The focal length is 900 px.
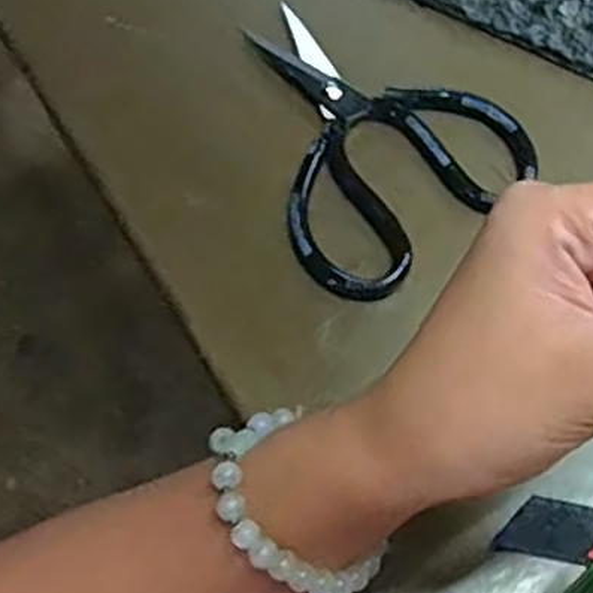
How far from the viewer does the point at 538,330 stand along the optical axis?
210 millimetres

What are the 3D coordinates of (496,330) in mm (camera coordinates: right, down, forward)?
(49, 8, 215)

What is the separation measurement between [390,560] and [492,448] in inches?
8.16

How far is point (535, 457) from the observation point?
21.5cm

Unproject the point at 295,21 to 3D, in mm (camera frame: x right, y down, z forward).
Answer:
(1, -159, 520)

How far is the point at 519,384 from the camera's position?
21.2 cm

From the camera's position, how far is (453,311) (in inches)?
8.82

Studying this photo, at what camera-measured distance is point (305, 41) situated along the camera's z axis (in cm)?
51.6

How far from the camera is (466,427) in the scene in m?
0.219

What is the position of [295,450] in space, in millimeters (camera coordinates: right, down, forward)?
(1, 44, 268)

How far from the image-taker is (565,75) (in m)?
0.482

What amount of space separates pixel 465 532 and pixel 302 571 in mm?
153

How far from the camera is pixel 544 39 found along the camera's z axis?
487 mm

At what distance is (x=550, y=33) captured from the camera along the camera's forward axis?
1.596 feet
